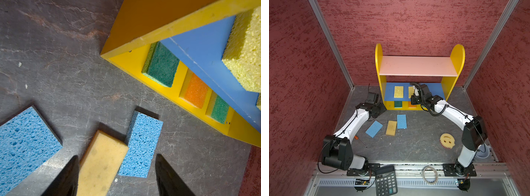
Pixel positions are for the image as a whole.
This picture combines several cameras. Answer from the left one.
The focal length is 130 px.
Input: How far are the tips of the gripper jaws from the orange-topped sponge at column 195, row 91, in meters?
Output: 0.285 m
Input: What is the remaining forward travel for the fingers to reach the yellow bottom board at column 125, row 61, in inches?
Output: 6.7 in
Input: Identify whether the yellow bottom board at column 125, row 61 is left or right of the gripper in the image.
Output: right
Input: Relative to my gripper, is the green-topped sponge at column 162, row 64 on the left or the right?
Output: right
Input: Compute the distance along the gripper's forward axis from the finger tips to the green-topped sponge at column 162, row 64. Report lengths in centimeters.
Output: 18.1 cm
